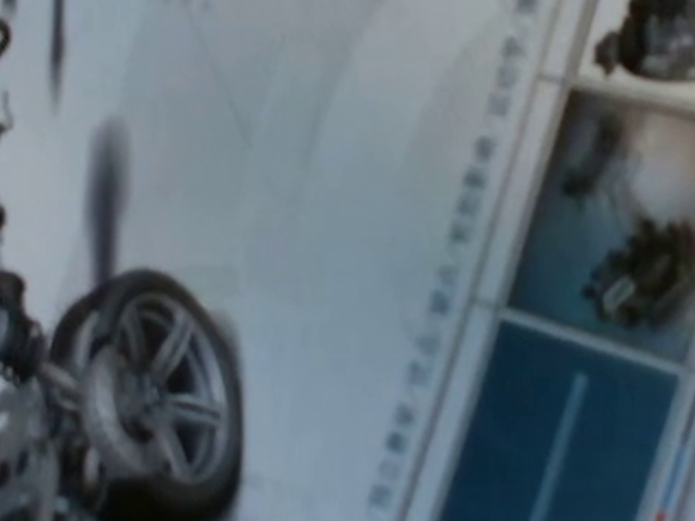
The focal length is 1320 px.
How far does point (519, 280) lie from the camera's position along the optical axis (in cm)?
16.0

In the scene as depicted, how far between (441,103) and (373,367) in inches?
1.36

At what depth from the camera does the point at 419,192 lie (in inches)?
6.61

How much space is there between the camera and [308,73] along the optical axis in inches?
7.01

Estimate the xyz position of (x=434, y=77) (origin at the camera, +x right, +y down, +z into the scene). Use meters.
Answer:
(0.011, -0.023, 0.169)

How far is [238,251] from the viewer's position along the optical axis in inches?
7.08

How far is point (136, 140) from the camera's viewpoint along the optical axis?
0.19m

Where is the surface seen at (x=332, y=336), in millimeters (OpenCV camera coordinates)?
(-2, 10, 171)

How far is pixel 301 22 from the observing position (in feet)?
0.59

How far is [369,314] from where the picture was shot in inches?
6.66

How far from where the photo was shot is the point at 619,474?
5.93 inches

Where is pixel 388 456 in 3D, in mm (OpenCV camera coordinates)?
(5, 25, 165)

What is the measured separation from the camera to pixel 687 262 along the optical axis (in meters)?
0.15
